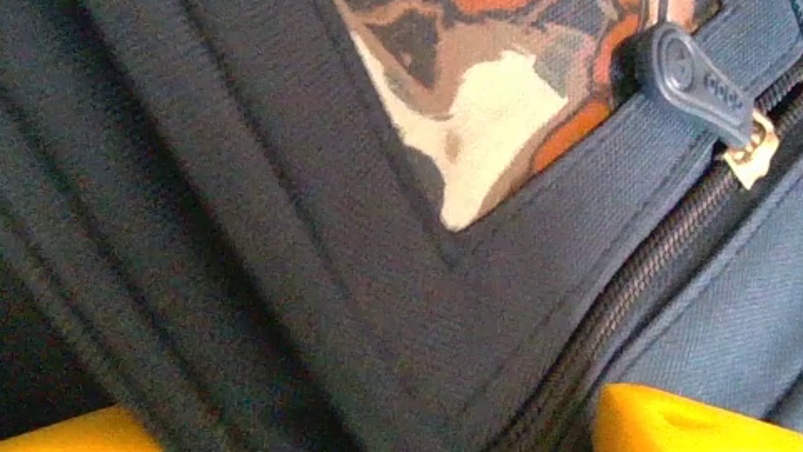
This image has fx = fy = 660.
So is the backpack at pixel (127, 102) left of the fingers, or right of them? Reply in plain English.
Aligning the TCP with the backpack at pixel (127, 102) requires a shift to the left.
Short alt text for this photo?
Close-up of a dark zippered fabric bag
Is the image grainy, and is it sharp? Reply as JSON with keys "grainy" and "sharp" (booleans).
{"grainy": true, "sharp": false}
Determine, in the wrist camera frame, whether the TCP must shift up or down to point straight at the backpack at pixel (127, 102). Reply in plain English.
As shown by the wrist cam, the gripper reaches the backpack at pixel (127, 102) in aim by moving up.
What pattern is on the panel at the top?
It has irregular patches of cream, brown, grey and orange.
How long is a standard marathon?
About 42.2 km (26.2 miles)
